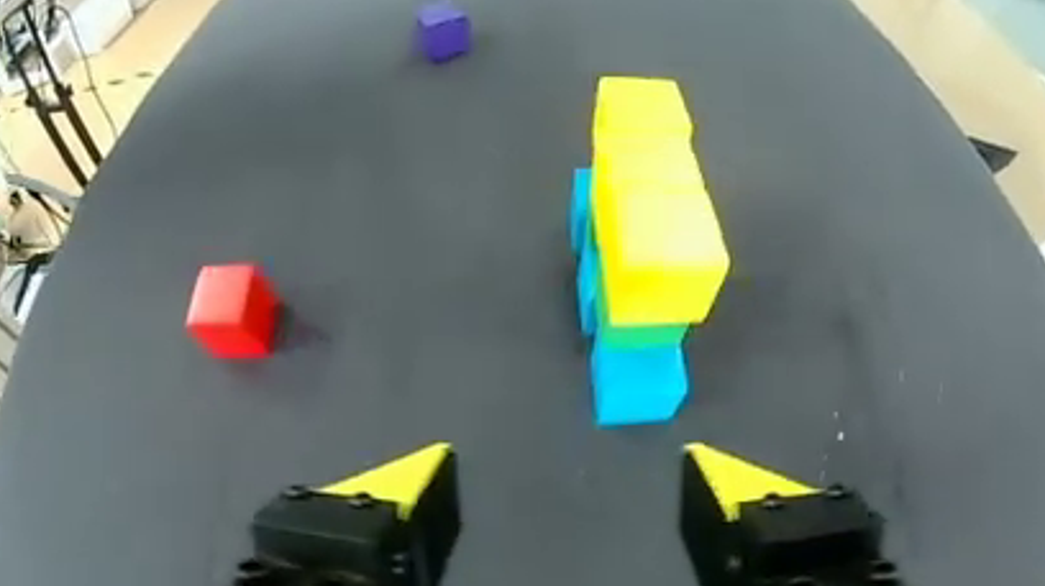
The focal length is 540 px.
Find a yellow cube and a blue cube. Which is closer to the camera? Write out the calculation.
Yellow cube: pixel (664, 262), depth ~ 14.7 cm
Blue cube: pixel (641, 385), depth ~ 18.9 cm
Depths: 14.7 < 18.9
Closer to the camera: yellow cube
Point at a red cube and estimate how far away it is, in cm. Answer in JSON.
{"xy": [231, 303], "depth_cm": 18.7}
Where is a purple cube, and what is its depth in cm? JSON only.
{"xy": [444, 21], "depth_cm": 33.2}
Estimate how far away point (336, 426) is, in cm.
19.3
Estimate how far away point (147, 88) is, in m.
1.521
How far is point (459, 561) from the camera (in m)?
0.167
